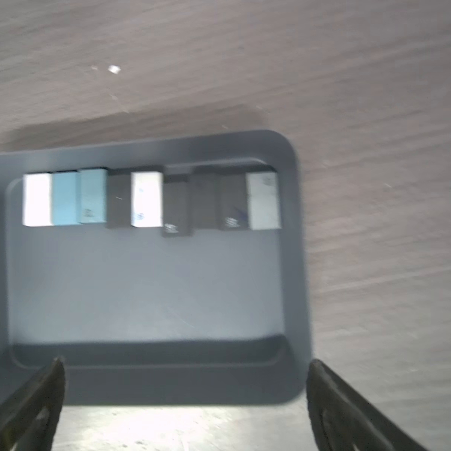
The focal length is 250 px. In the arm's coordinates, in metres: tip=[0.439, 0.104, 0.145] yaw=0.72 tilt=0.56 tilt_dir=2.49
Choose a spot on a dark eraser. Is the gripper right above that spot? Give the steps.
Dark eraser: at (233, 183)
Where the gripper would land: (210, 301)
Gap right in the picture ≈ 0.021 m
Gap up in the picture ≈ 0.095 m
Picture right, in the arm's axes = (cos(yaw), sin(yaw)) = (cos(0.72), sin(0.72)) = (0.752, 0.659)
Picture up, in the arm's axes = (-sin(yaw), cos(yaw)) = (-0.659, 0.752)
Move = gap right · picture right + gap up · picture up = 0.021 · (0.752, 0.659) + 0.095 · (-0.659, 0.752) = (-0.047, 0.085) m
Target = tip + move = (0.439, 0.104) + (-0.047, 0.085) = (0.392, 0.189) m
Length of the move = √((-0.047)² + 0.085²) = 0.097 m
Lined up (within 0.02 m)? 0.097 ≥ 0.02, so no
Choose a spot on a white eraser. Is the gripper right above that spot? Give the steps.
White eraser: at (38, 182)
Where the gripper would land: (210, 301)
Gap right in the picture ≈ -0.156 m
Gap up in the picture ≈ 0.098 m
Picture right, in the arm's axes = (cos(yaw), sin(yaw)) = (cos(0.72), sin(0.72)) = (0.752, 0.659)
Picture up, in the arm's axes = (-sin(yaw), cos(yaw)) = (-0.659, 0.752)
Move = gap right · picture right + gap up · picture up = -0.156 · (0.752, 0.659) + 0.098 · (-0.659, 0.752) = (-0.182, -0.029) m
Target = tip + move = (0.439, 0.104) + (-0.182, -0.029) = (0.257, 0.075) m
Length of the move = √((-0.182)² + (-0.029)²) = 0.184 m
Lined up (within 0.02 m)? 0.184 ≥ 0.02, so no
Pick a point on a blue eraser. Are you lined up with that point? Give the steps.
Blue eraser: at (63, 179)
Where the gripper would land: (210, 301)
Gap right in the picture ≈ -0.131 m
Gap up in the picture ≈ 0.101 m
Picture right, in the arm's axes = (cos(yaw), sin(yaw)) = (cos(0.72), sin(0.72)) = (0.752, 0.659)
Picture up, in the arm's axes = (-sin(yaw), cos(yaw)) = (-0.659, 0.752)
Move = gap right · picture right + gap up · picture up = -0.131 · (0.752, 0.659) + 0.101 · (-0.659, 0.752) = (-0.165, -0.010) m
Target = tip + move = (0.439, 0.104) + (-0.165, -0.010) = (0.274, 0.094) m
Length of the move = √((-0.165)² + (-0.010)²) = 0.165 m
Lined up (within 0.02 m)? 0.165 ≥ 0.02, so no
